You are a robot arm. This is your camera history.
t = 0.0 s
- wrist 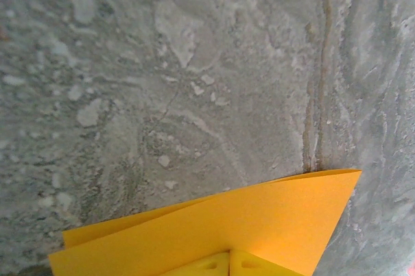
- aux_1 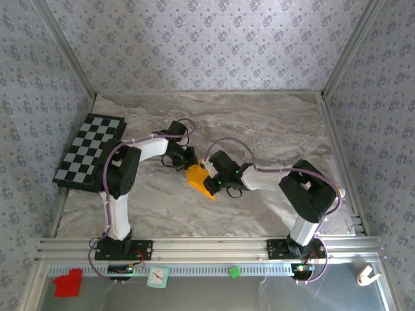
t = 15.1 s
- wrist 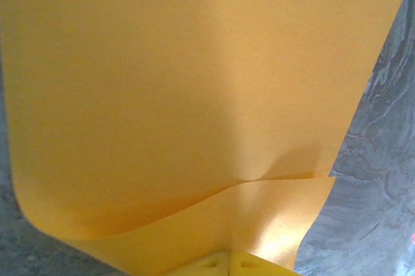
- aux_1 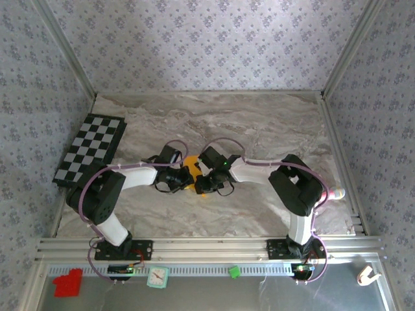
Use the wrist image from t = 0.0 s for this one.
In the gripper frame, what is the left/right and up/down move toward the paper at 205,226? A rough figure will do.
Left 1 cm, up 2 cm.
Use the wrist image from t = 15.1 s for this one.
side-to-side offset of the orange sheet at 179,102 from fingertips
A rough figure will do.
Left 1 cm.
